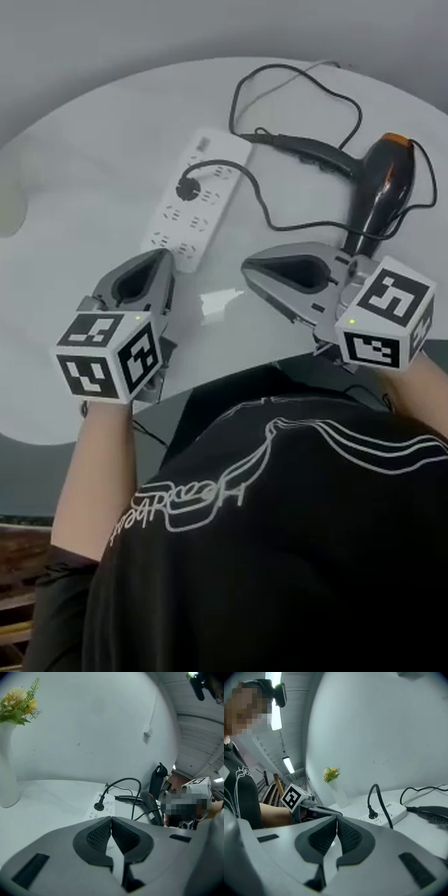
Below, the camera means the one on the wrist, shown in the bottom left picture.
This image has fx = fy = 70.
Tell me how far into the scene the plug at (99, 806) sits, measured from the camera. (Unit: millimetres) roughly 203 mm
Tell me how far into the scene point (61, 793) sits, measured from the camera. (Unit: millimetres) roughly 240 mm
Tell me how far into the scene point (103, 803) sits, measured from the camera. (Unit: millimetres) roughly 237 mm
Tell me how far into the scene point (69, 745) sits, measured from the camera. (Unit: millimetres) roughly 292 mm
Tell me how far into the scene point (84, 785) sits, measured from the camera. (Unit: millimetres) roughly 370 mm
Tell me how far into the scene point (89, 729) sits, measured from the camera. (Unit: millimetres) roughly 303 mm
